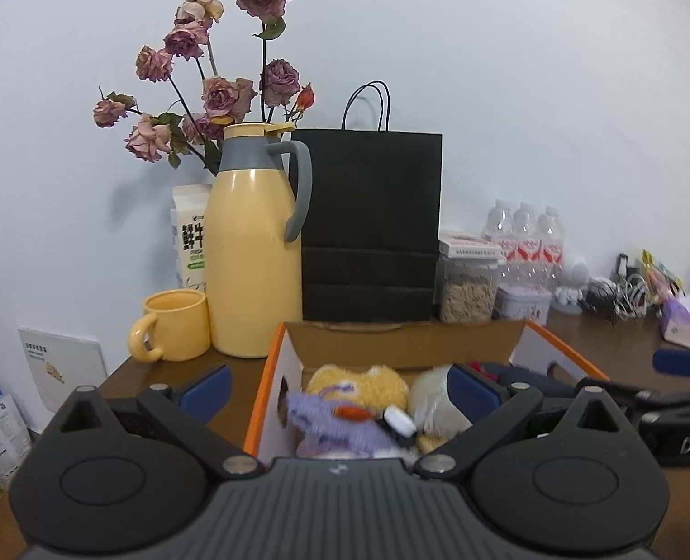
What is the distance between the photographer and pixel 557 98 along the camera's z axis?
1.887ft

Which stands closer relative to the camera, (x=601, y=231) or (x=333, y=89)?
(x=333, y=89)

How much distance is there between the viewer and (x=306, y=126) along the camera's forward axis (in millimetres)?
605

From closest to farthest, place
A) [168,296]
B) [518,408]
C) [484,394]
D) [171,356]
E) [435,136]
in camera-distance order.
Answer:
[518,408] < [484,394] < [171,356] < [168,296] < [435,136]

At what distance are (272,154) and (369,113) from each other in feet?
0.939

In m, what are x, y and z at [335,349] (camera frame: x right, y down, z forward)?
(-0.011, 0.084, 0.404)

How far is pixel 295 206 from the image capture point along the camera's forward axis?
433 mm

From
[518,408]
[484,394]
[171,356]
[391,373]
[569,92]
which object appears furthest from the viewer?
[569,92]

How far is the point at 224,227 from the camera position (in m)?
0.401

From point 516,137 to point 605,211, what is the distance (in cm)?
31.2

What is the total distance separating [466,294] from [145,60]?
0.668m

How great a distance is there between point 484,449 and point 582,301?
0.798 metres

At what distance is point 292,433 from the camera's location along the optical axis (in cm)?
28.6

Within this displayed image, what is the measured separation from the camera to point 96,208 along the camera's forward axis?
638 millimetres

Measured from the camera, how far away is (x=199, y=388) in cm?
10.8

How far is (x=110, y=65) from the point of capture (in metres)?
0.541

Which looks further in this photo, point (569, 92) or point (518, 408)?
point (569, 92)

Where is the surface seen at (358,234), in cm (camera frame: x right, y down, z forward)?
(2.2, -7.5, 55.5)

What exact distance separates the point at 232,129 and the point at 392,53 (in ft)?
1.284

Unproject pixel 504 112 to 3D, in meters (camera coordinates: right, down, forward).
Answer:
(0.337, -0.353, 0.592)

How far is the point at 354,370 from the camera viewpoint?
16.32 inches

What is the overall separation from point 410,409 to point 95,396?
0.246 meters

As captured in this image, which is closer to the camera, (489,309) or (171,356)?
(171,356)
